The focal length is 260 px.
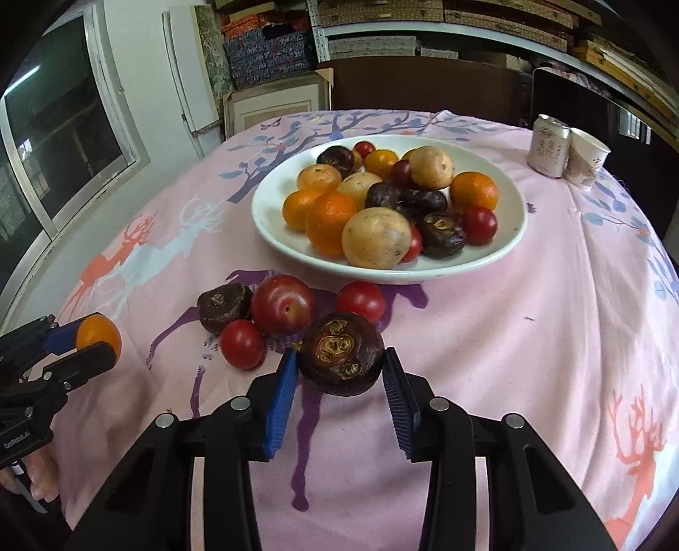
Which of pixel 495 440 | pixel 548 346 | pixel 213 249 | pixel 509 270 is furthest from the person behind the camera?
pixel 213 249

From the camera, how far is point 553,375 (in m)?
0.121

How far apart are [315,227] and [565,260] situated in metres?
0.227

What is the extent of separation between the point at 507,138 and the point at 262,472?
58.1cm

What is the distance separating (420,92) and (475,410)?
1.157 meters

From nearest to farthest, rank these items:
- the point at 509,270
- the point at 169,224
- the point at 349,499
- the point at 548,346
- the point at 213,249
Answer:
the point at 349,499, the point at 548,346, the point at 509,270, the point at 213,249, the point at 169,224

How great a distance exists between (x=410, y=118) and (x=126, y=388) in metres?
0.590

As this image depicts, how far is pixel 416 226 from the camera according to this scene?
185 mm

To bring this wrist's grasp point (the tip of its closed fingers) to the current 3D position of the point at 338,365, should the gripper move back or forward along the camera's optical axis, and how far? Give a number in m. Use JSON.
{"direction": "back", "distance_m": 0.018}

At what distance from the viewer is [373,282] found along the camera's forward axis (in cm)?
16.1

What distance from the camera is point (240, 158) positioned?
402mm

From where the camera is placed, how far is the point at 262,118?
3.562 feet

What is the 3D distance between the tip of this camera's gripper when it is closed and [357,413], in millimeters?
34

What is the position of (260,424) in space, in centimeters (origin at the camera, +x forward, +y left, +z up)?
(7.2, 2.6, -4.3)

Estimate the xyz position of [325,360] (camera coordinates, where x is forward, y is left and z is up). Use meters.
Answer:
(0.113, 0.007, -0.032)

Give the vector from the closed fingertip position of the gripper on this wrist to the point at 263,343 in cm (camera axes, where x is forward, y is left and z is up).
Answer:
(2.6, 5.0, 0.3)

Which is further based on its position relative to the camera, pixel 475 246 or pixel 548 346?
pixel 475 246

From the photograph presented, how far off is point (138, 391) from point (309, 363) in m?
0.159

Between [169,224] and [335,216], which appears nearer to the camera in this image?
[335,216]

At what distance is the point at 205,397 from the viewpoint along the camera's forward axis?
14.7cm

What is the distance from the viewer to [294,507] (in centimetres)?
10.0

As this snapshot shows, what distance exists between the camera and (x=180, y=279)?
221mm

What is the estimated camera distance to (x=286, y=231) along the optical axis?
0.215 metres

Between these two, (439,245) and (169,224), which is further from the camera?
(169,224)

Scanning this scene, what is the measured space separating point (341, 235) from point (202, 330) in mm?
131

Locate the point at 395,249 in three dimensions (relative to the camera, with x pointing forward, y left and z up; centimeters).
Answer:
(14.6, -3.1, 2.3)

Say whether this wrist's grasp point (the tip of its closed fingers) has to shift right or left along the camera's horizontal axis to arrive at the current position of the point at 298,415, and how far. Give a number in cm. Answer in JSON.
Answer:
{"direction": "left", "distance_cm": 2.6}
